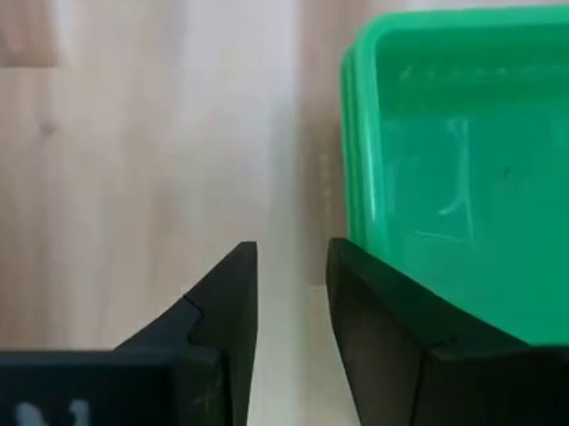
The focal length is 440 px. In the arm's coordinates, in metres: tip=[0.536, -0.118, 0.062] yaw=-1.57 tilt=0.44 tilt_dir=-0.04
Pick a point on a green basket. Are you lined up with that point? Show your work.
Green basket: at (512, 102)
Spot straight below the gripper: (272, 243)
Error right in the picture ≈ 0.088 m
Error up in the picture ≈ 0.053 m
Picture right, in the arm's axes = (cos(yaw), sin(yaw)) = (cos(-1.57), sin(-1.57)) = (0.001, -1.000)
Picture up, in the arm's axes = (-sin(yaw), cos(yaw)) = (1.000, 0.001)
Move = error right · picture right + error up · picture up = 0.088 · (0.001, -1.000) + 0.053 · (1.000, 0.001) = (0.053, -0.088) m
Goal = tip + move = (0.536, -0.118) + (0.053, -0.088) = (0.589, -0.206) m
Length of the move = √(0.053² + (-0.088)²) = 0.103 m
Lined up (within 0.02 m)? 0.103 ≥ 0.02, so no
